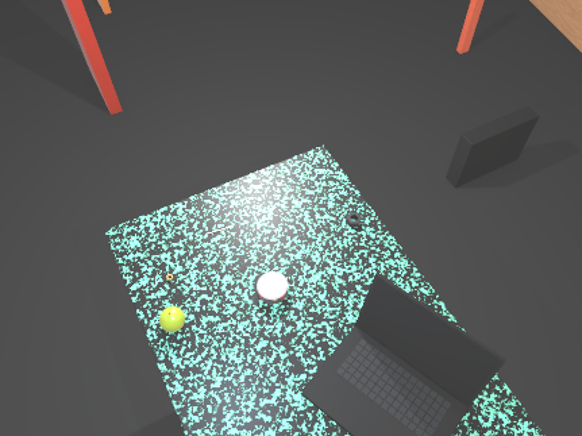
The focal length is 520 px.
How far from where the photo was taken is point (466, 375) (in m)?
1.162

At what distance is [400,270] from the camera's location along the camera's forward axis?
144.5cm

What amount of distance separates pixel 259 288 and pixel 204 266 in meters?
0.186

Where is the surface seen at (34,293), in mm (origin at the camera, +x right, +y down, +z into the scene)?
(-1049, 312, 2188)

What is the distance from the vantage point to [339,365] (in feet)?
4.190

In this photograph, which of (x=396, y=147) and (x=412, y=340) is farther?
(x=396, y=147)

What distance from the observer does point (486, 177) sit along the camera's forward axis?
8.276ft

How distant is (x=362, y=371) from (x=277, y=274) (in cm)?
34.0

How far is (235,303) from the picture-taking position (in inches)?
54.94

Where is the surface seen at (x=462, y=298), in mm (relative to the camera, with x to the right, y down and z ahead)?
(723, 342, 2136)

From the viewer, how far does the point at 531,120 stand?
2.336 metres

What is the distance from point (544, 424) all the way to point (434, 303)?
0.878 m

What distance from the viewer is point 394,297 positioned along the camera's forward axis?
3.917 feet

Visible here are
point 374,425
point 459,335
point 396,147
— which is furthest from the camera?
point 396,147

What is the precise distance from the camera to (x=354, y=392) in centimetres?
123.7

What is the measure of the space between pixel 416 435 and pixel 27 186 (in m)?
2.134

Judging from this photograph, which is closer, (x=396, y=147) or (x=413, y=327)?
(x=413, y=327)
